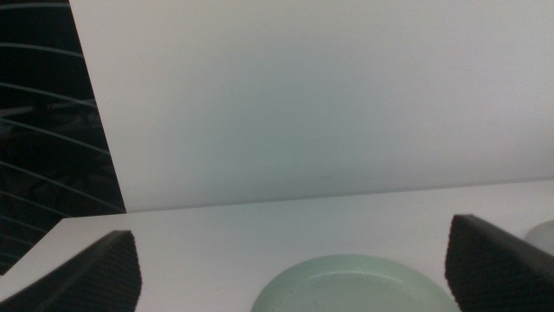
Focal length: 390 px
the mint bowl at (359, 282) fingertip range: 0.314 metres
